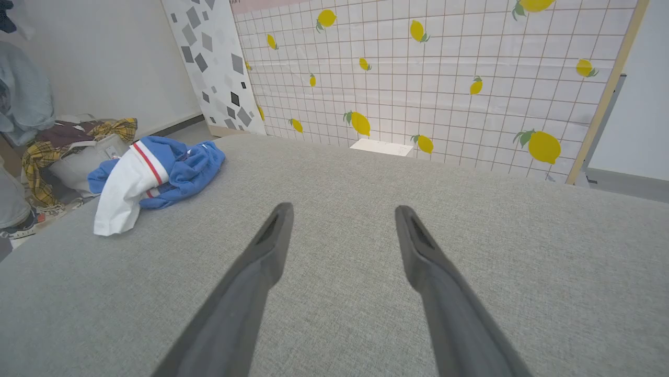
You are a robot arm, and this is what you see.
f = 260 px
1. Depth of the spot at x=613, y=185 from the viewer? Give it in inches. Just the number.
32.0
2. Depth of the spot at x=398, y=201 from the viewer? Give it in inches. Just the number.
12.5
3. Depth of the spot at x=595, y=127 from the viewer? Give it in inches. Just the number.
24.6
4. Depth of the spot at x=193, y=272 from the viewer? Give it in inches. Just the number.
10.4
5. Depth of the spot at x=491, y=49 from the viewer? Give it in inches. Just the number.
26.3
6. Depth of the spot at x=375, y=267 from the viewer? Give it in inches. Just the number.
9.5
